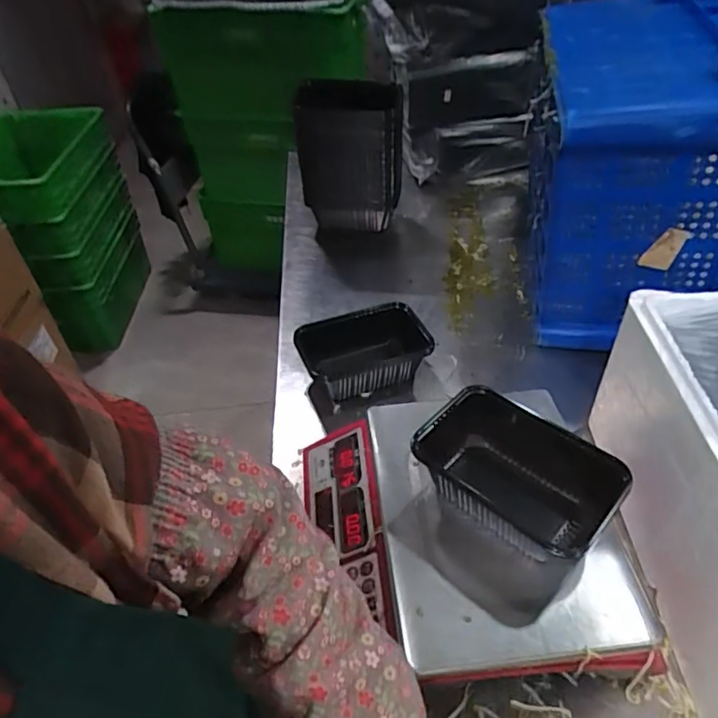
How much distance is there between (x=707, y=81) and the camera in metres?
0.689

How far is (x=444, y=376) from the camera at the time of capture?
87.1 centimetres

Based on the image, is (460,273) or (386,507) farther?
(460,273)

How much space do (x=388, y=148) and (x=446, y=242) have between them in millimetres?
230

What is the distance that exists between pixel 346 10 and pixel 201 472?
1.407 meters

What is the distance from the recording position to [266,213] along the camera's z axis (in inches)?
77.07

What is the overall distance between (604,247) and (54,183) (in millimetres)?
1595

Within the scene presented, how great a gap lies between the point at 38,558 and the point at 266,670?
198mm

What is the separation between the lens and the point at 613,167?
691mm

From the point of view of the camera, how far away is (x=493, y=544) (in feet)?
1.781

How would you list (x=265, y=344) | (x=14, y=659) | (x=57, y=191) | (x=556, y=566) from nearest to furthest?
(x=14, y=659) < (x=556, y=566) < (x=57, y=191) < (x=265, y=344)

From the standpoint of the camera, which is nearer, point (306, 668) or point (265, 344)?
point (306, 668)

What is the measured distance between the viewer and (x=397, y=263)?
1.226m

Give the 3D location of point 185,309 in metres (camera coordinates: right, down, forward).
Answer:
(-0.670, -0.192, 2.213)

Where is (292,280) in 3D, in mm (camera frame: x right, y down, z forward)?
(-121, -143, 1044)

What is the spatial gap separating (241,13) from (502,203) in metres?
0.779

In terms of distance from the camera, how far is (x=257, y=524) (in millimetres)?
358

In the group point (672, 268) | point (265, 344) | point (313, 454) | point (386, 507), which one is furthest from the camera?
point (265, 344)

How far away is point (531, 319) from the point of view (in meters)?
0.961

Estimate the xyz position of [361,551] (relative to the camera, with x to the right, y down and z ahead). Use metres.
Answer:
(0.003, 0.196, 0.582)

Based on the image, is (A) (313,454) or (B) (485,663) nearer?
(B) (485,663)

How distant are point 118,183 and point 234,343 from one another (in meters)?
0.721

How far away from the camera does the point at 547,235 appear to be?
2.590 feet
